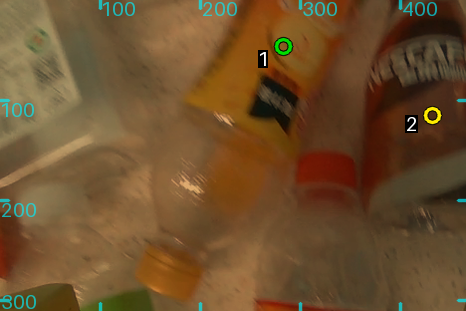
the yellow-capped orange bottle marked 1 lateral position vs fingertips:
7 millimeters right
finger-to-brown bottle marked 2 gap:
106 millimeters
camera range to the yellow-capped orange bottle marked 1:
176 millimeters
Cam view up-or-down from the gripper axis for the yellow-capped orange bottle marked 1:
Up
